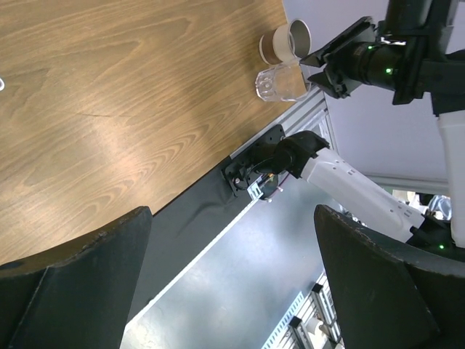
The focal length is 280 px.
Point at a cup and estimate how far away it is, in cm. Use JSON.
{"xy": [285, 43], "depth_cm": 56.8}
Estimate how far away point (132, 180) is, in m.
0.447
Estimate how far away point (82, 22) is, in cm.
38.0
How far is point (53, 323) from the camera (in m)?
0.070
